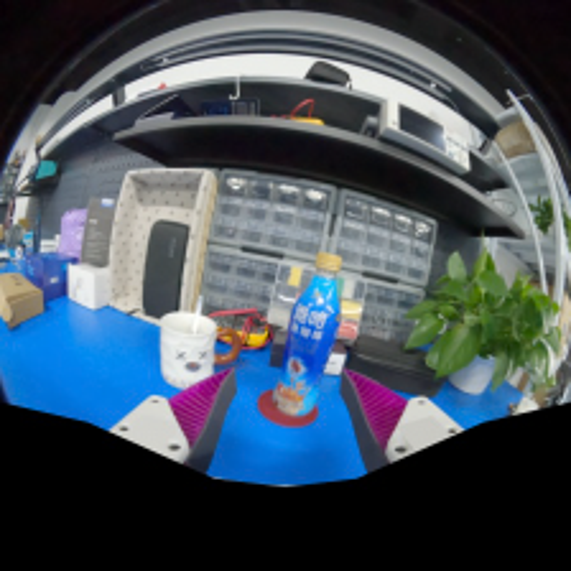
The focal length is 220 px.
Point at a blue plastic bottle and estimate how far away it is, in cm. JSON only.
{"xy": [314, 322], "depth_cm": 23.7}
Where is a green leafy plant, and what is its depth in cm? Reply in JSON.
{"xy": [452, 312], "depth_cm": 37.2}
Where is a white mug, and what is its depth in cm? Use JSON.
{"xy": [189, 358], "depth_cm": 25.4}
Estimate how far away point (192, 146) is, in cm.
46.7
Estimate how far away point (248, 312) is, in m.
0.487
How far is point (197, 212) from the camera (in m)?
0.399
